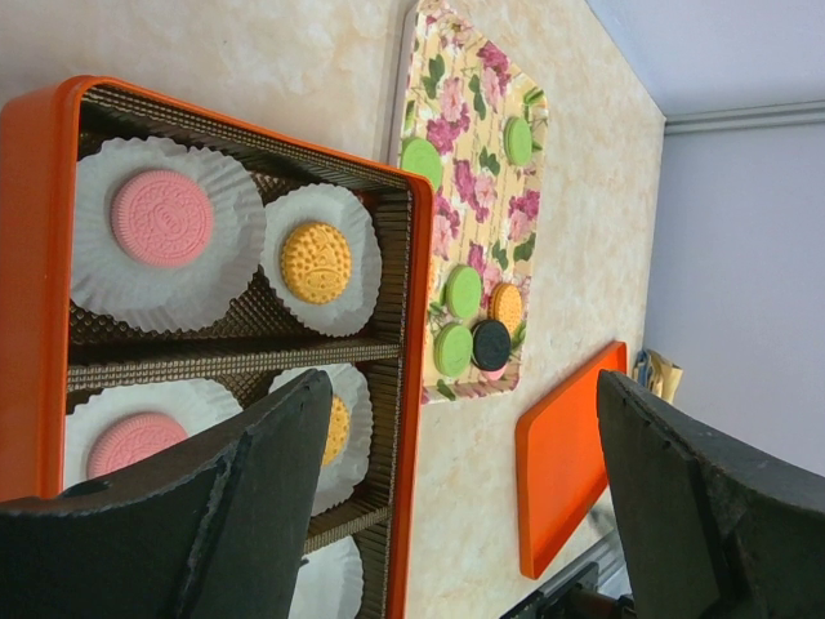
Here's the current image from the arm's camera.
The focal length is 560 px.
In a frame centered on the orange cookie at pixel (313,250) with image x pointing right, is the x coordinate of the paper liner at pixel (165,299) positive or negative?
=> negative
To stretch a string straight from the camera to one object, which needs the shorter string, the paper liner or the black cookie at pixel (491,342)?
=> the paper liner
If a bug swapped left and right in a detector, which object would it wrongly call the left one, the orange cookie at pixel (313,250) or the paper liner?
=> the orange cookie
Would the black cookie at pixel (491,342) need a longer hook than the paper liner to pull it in to the camera?
=> yes
